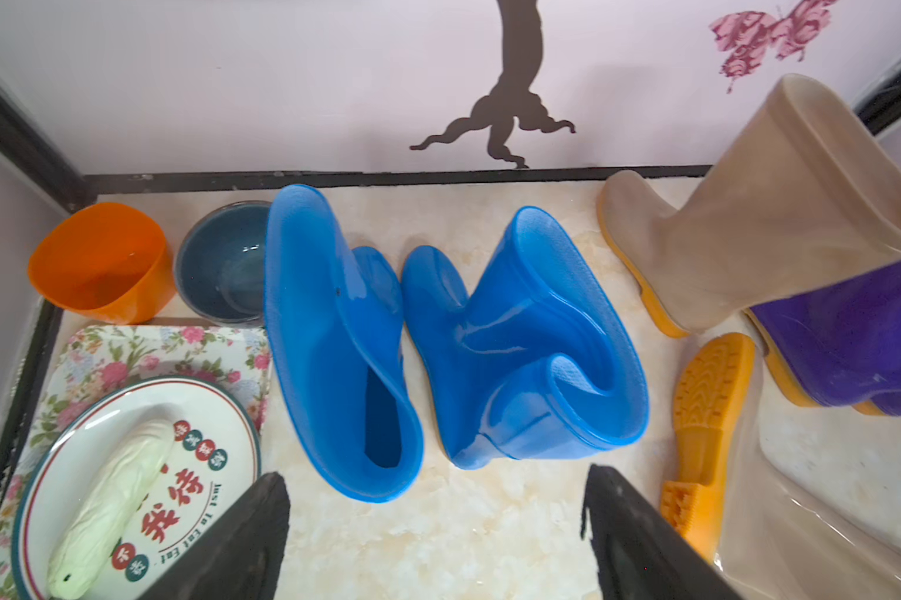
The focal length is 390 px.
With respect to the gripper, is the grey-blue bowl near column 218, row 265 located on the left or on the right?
left
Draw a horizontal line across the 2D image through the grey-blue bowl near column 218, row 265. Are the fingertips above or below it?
below
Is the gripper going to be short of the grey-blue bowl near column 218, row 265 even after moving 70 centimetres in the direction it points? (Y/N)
N
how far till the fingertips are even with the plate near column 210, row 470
19.8 centimetres
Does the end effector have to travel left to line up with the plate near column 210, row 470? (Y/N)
Y
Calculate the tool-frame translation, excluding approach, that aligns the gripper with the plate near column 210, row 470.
left 21.5 centimetres, down 24.4 centimetres
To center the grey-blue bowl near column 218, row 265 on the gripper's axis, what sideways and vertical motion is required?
left 24.3 centimetres, down 10.6 centimetres
